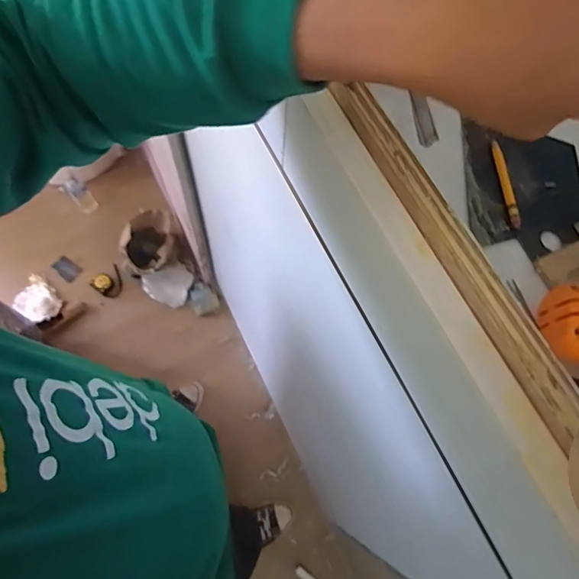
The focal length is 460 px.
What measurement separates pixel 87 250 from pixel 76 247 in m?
0.044

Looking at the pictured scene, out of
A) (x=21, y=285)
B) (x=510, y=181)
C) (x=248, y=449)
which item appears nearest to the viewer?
(x=510, y=181)

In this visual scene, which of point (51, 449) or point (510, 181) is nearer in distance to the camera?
point (51, 449)

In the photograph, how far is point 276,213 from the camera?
1315 mm

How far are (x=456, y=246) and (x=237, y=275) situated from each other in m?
1.204

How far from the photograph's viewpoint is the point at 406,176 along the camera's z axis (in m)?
0.277

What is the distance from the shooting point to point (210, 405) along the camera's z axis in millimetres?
1506

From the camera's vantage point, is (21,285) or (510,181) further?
(21,285)

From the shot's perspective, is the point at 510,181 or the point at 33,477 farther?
the point at 510,181

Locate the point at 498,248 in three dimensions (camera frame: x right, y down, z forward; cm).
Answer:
(16.8, -3.3, 36.7)

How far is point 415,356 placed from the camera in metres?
0.323

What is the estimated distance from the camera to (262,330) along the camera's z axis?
1.451 metres

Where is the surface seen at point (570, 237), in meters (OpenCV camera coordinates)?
(0.231, -0.043, 0.374)

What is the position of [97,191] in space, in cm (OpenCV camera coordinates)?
(-73.2, -37.4, 173.8)

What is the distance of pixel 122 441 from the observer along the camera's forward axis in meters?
0.344

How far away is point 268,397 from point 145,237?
71.5 centimetres

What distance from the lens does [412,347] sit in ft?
1.069

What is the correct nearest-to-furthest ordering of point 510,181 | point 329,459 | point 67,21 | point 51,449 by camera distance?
point 67,21, point 51,449, point 510,181, point 329,459

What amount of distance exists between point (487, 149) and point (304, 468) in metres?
1.202

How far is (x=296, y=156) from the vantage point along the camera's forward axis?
0.338 m

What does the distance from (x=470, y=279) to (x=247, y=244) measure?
1.157 meters

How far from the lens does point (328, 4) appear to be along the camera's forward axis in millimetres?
189

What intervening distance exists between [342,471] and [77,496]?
3.625 ft
